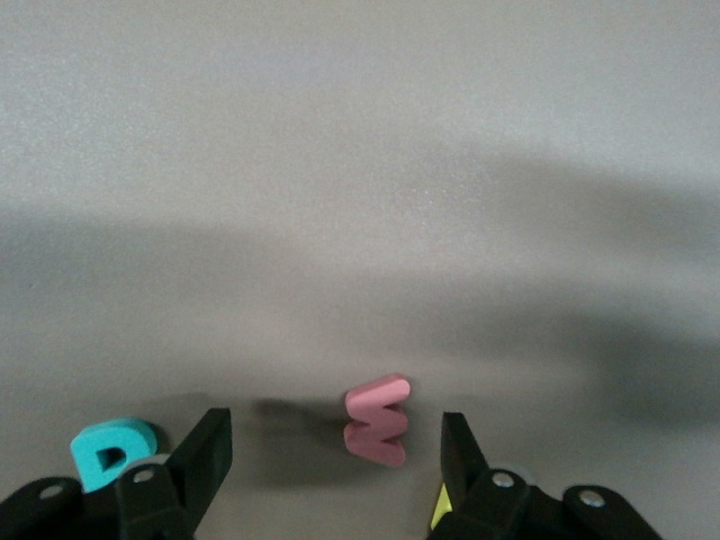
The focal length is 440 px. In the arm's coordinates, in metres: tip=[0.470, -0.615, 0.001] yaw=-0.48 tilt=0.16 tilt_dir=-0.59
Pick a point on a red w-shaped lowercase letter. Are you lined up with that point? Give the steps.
Red w-shaped lowercase letter: at (379, 420)
Where the gripper would land: (334, 429)
Error right in the image ~ 0.017 m
Error up in the image ~ 0.006 m
Image right, in the arm's axes = (cos(yaw), sin(yaw)) = (cos(-0.48), sin(-0.48)) = (0.887, -0.462)
Image up, in the arm's axes = (-sin(yaw), cos(yaw)) = (0.462, 0.887)
Move = error right * image right + error up * image up = 0.017 * (0.887, -0.462) + 0.006 * (0.462, 0.887) = (0.018, -0.003) m
Goal = tip + move = (0.470, -0.615) + (0.018, -0.003) = (0.488, -0.618) m
Distance to move = sqrt(0.018**2 + (-0.003)**2) = 0.018 m
Lined up (within 0.02 m)? 0.018 < 0.02, so yes
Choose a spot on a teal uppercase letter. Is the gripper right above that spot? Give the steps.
Teal uppercase letter: at (110, 451)
Where the gripper would land: (334, 429)
Error right in the image ~ -0.081 m
Error up in the image ~ 0.000 m
Image right, in the arm's axes = (cos(yaw), sin(yaw)) = (cos(-0.48), sin(-0.48)) = (0.887, -0.462)
Image up, in the arm's axes = (-sin(yaw), cos(yaw)) = (0.462, 0.887)
Move = error right * image right + error up * image up = -0.081 * (0.887, -0.462) + 0.000 * (0.462, 0.887) = (-0.072, 0.037) m
Goal = tip + move = (0.470, -0.615) + (-0.072, 0.037) = (0.398, -0.578) m
Distance to move = sqrt((-0.072)**2 + 0.037**2) = 0.081 m
Lined up (within 0.02 m)? 0.081 >= 0.02, so no
